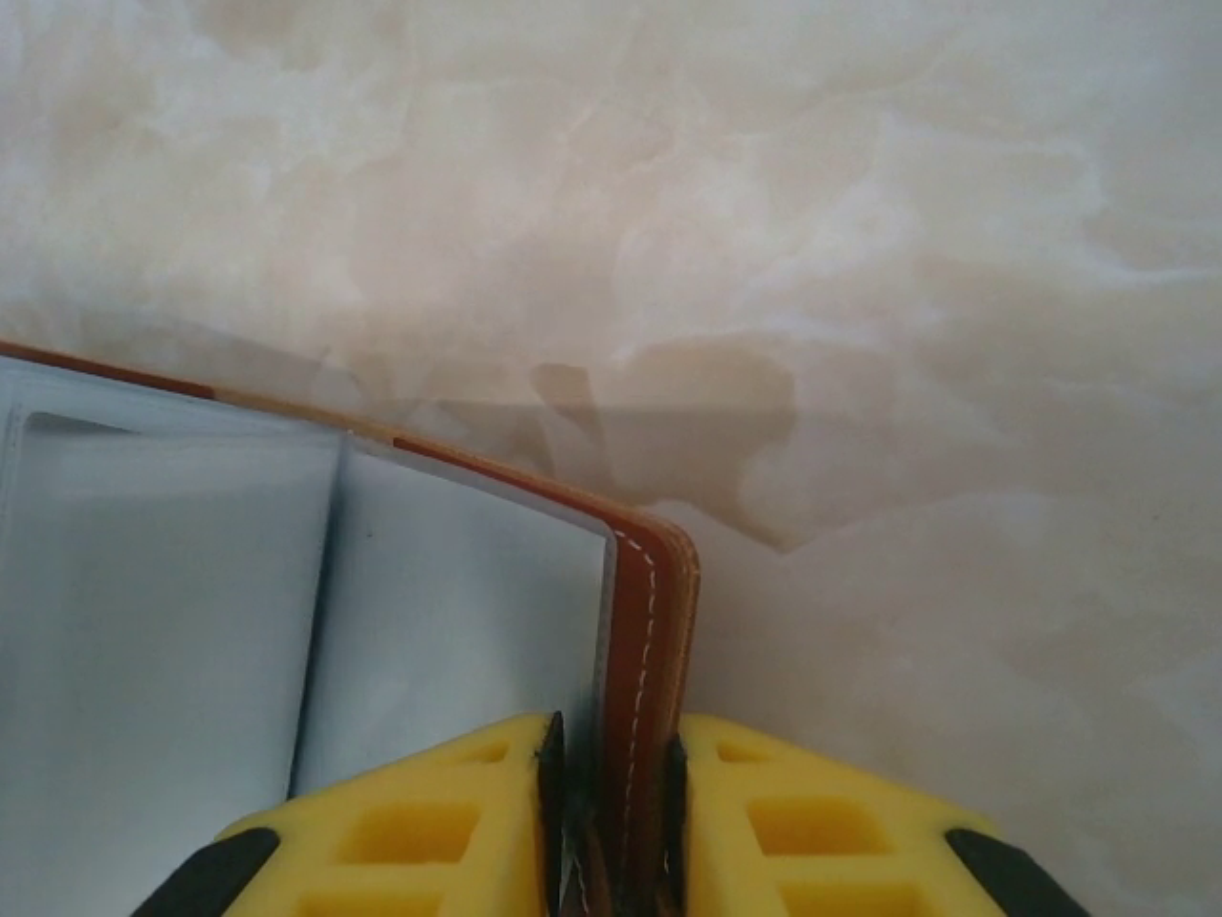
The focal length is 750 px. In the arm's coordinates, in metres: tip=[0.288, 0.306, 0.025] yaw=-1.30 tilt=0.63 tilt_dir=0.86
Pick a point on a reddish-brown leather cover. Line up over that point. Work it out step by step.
Reddish-brown leather cover: pixel (650, 612)
Spot straight below the gripper: (616, 750)
Gap right in the picture ≈ 0.005 m
Gap up in the picture ≈ 0.017 m
Picture right, in the arm's axes = (cos(yaw), sin(yaw)) = (cos(-1.30), sin(-1.30)) = (0.267, -0.964)
Picture up, in the arm's axes = (-sin(yaw), cos(yaw)) = (0.964, 0.267)
Move = gap right · picture right + gap up · picture up = 0.005 · (0.267, -0.964) + 0.017 · (0.964, 0.267) = (0.018, 0.000) m
Target = tip + move = (0.288, 0.306) + (0.018, 0.000) = (0.306, 0.306) m
Length of the move = √(0.018² + 0.000²) = 0.018 m
Lined up before the move (within 0.02 m)? 0.018 < 0.02, so yes
